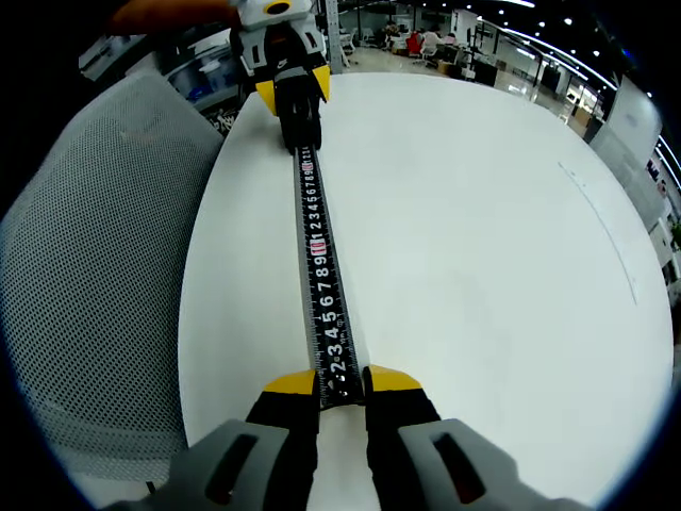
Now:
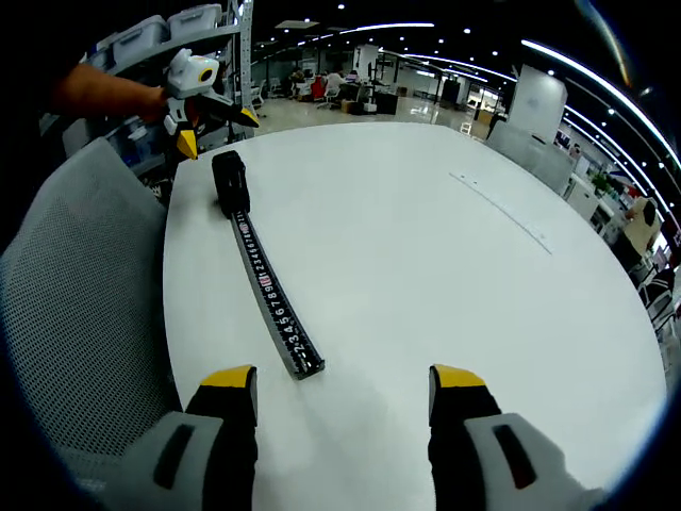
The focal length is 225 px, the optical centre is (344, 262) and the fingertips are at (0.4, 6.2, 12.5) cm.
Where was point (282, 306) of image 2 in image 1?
[332, 290]
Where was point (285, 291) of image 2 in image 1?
[339, 255]
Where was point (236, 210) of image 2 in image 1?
[302, 144]
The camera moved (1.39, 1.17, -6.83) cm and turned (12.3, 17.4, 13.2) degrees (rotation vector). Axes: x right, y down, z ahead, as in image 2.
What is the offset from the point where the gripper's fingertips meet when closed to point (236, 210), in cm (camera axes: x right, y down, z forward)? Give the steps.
Match in image 1: (302, 144)
Lens distortion: too large to triangulate
Depth: about 28.9 cm
Right of the camera: about -15.4 cm
Down from the camera: about -7.5 cm
Offset = (right, down, depth) - fingertips = (-15.4, -7.5, 28.9) - (0.4, 6.2, 12.5) = (-15.8, -13.7, 16.4) cm
Between the fingers? no
